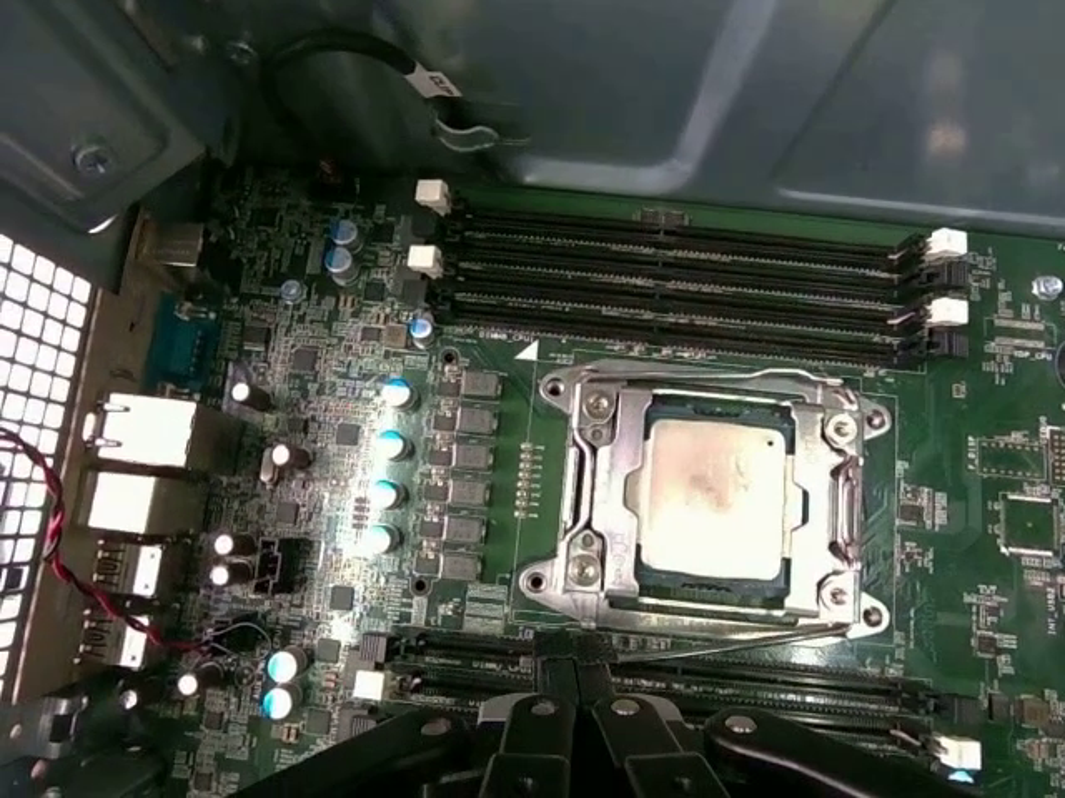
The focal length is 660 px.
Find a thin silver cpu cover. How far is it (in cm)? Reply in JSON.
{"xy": [832, 501], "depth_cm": 18.1}
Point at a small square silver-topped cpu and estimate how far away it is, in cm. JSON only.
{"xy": [716, 496], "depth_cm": 18.0}
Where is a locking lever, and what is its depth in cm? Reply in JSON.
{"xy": [746, 644], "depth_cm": 17.9}
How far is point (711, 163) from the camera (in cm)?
18.6
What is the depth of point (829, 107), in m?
0.156
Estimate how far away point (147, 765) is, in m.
0.172
